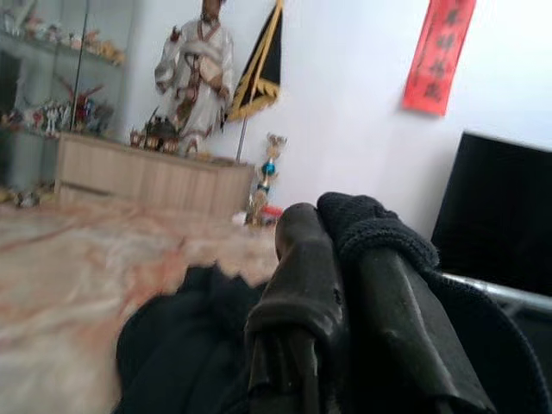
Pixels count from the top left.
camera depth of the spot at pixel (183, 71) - 141 centimetres
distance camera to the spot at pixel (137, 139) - 120 centimetres
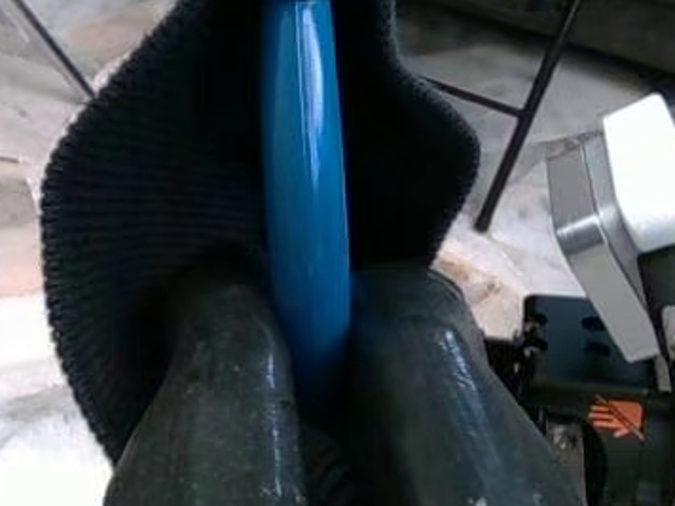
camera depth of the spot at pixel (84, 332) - 9 centimetres
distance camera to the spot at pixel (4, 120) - 129 centimetres
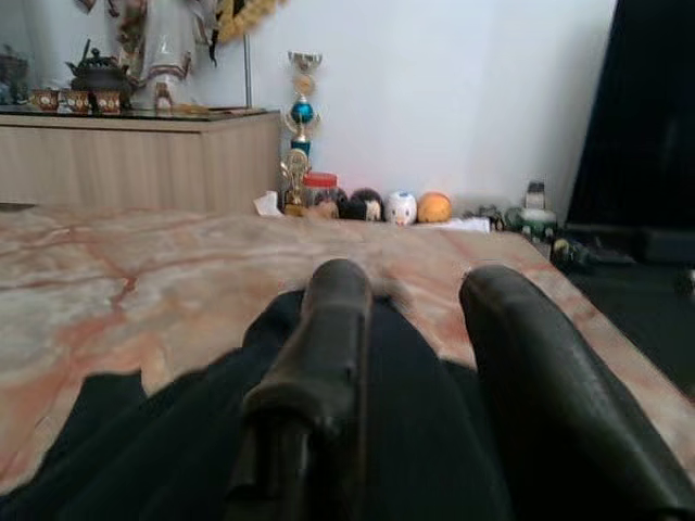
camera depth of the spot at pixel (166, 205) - 84 centimetres
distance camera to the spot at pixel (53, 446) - 23 centimetres
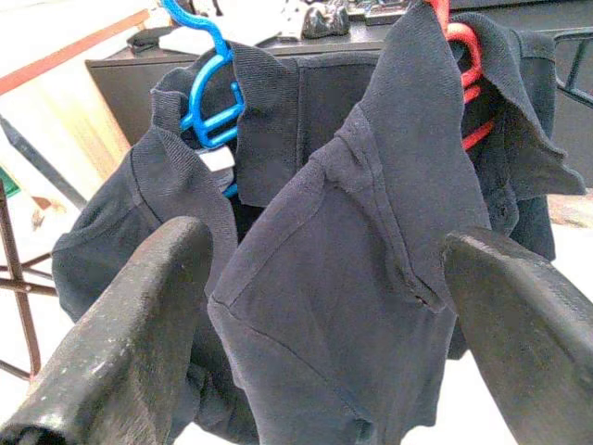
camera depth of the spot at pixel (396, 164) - 20 centimetres
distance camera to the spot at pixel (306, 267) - 21 centimetres
